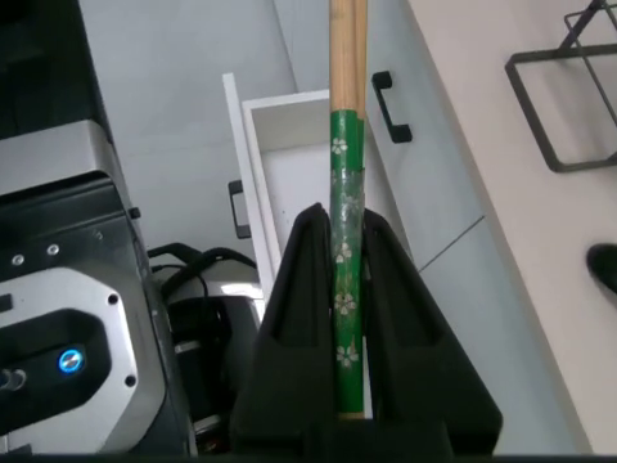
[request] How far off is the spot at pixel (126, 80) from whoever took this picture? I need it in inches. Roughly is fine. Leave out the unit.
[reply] 52
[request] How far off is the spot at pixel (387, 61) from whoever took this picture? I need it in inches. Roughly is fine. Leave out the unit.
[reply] 20
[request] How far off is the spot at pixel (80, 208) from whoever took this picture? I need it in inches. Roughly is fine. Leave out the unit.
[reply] 13
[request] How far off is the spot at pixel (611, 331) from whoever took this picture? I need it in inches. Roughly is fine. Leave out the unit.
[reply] 12
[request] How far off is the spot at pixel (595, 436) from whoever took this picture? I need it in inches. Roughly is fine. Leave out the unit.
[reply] 11
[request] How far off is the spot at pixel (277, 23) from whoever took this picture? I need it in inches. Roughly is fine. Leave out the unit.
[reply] 52
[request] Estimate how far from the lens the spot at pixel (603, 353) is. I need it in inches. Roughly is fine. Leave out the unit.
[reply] 11
